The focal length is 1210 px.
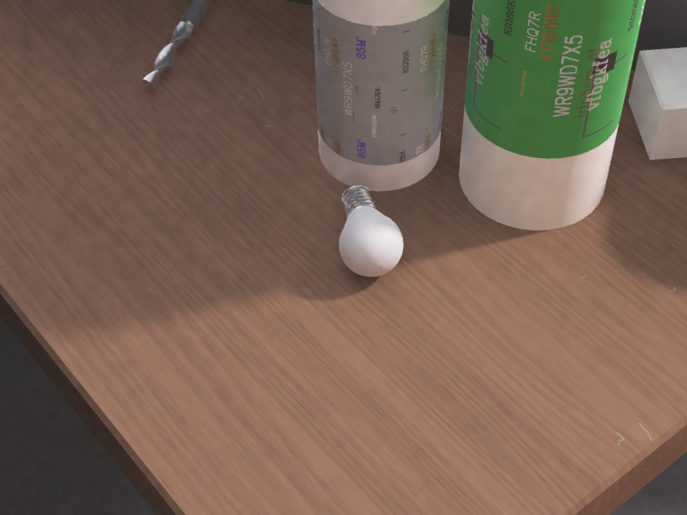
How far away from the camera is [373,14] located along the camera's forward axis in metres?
0.428

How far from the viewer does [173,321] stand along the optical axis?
45.4cm

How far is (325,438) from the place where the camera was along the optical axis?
420 mm

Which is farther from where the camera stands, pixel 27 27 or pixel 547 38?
pixel 27 27

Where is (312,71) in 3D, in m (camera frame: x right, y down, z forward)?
(-0.014, -0.084, 0.545)

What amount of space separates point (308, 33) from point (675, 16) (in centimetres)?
16.4

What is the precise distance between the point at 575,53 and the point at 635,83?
112 millimetres

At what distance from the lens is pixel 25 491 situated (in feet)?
4.654

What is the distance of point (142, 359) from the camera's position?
44.3cm

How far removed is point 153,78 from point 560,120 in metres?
0.191

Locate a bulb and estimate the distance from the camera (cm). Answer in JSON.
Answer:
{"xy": [368, 235], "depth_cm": 45.0}

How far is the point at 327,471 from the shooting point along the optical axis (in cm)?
41.1

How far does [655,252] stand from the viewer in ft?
1.551

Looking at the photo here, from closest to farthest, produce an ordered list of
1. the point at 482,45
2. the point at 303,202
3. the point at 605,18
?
the point at 605,18 → the point at 482,45 → the point at 303,202

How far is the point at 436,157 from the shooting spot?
503 millimetres

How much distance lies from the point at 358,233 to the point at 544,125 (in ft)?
0.257

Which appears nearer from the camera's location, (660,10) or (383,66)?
(383,66)

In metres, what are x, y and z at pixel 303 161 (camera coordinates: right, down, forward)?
(-0.017, -0.040, 0.508)
